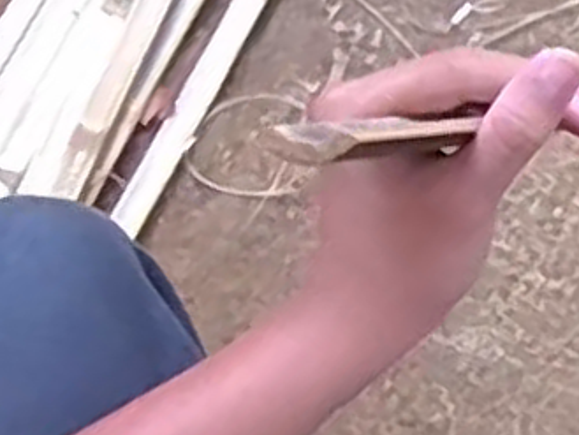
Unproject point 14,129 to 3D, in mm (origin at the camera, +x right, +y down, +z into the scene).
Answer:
(-230, -74, 1004)

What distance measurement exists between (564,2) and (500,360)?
347 millimetres

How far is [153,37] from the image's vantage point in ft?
3.422

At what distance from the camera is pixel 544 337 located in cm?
93.4

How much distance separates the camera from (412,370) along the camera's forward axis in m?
0.922

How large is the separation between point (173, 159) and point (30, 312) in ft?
1.722

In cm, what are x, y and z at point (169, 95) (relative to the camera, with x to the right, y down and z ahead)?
(-10.2, -10.3, 102.6)

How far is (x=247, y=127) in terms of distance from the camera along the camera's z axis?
1.018 metres

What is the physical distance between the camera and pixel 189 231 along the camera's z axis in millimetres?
985

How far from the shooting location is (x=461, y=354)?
3.030 ft

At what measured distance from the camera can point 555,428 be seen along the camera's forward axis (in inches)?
35.48

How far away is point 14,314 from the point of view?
0.488 metres

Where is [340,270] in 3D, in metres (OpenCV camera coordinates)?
(0.018, 0.019, 0.429)

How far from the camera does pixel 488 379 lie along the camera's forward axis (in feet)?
3.008
